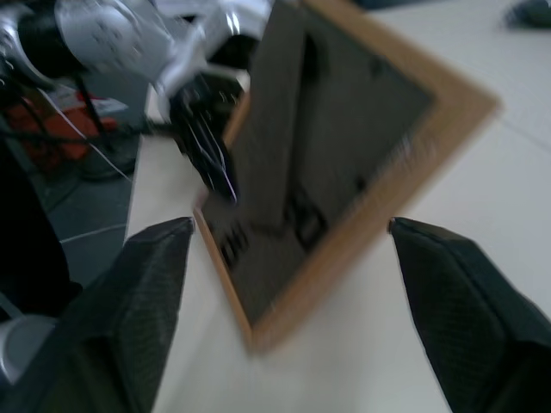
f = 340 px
Estimate the camera's range to the spot at pixel [71, 71].
Answer:
29.5 cm
Determine the distance from the spot at pixel [363, 224] to the spot at pixel [326, 190].
Answer:
2.5 cm
What's the spatial distance between the spot at pixel [421, 319] and the spot at pixel [272, 223]?
Answer:
10.1 cm
Quick one: the spot at pixel [363, 224] nearer the lens than the spot at pixel [272, 223]? Write 1 for yes and 0 for no.
Answer:
1
What's the distance to the spot at pixel [326, 190] from the camera position?
Answer:
14.7 cm
What's the depth of the spot at pixel [421, 319] in this frame?
Answer:
8.1 cm
